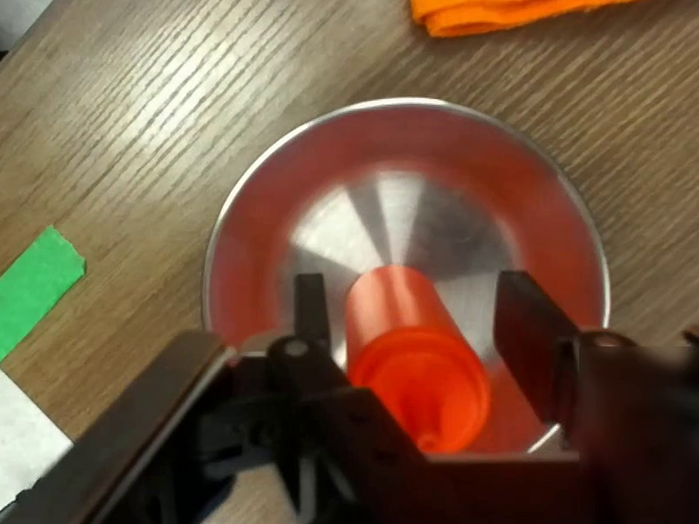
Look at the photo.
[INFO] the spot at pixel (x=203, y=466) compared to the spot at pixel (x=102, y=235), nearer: The spot at pixel (x=203, y=466)
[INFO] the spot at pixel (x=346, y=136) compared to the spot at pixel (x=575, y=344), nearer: The spot at pixel (x=575, y=344)
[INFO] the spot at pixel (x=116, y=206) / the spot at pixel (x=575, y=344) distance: 18.4 centimeters
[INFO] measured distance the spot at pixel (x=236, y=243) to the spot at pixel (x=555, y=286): 11.5 centimeters
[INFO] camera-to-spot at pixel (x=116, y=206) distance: 25.0 centimeters
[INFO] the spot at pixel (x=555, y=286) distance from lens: 23.4 centimeters
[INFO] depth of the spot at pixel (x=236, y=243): 23.2 centimeters
